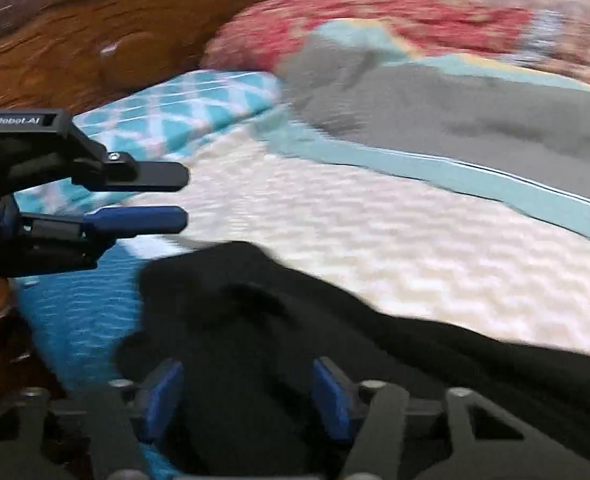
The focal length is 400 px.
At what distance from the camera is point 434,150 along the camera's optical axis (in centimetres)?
59.5

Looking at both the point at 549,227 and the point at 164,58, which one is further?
the point at 164,58

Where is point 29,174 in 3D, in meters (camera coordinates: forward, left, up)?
(0.157, 0.124, 0.034)

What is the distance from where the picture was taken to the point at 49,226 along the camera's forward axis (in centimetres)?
20.7

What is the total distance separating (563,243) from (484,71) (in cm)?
40.7

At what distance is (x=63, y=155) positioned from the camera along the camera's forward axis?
0.157 m

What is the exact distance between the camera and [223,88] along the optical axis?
0.780 meters

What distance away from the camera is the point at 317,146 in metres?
0.702

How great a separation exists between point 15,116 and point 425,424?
0.197 metres

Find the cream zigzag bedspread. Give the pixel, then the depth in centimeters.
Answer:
(412,239), 40.4 centimeters

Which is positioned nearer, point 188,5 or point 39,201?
point 39,201

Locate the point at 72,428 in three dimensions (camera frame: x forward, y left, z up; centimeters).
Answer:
(6.8, 4.7, -4.0)

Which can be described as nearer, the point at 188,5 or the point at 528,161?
the point at 528,161

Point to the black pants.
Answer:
[360,314]

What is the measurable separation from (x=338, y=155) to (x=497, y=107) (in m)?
0.290

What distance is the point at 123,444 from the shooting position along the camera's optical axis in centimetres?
6.0

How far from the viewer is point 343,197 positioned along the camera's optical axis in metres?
0.516

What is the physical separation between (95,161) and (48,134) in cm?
2.7

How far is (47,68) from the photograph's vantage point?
29.81 inches

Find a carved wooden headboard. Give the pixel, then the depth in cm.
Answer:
[67, 36], 76.7 cm

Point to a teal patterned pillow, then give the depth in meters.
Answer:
(189, 105), 0.723 meters
